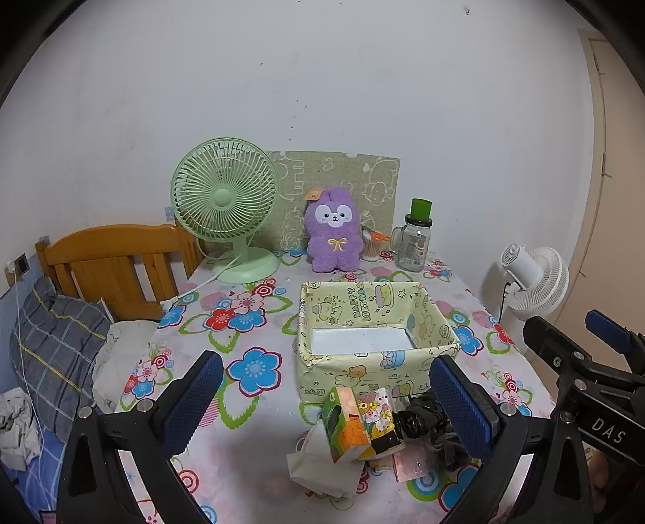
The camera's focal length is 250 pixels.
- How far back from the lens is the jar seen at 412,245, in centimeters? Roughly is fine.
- About 59 cm.
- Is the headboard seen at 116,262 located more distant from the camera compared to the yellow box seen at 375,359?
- Yep.
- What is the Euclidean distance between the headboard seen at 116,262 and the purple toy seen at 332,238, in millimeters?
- It's about 740 mm.
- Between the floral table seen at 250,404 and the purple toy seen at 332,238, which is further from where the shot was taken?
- The purple toy.
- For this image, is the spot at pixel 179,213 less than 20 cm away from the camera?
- Nope.
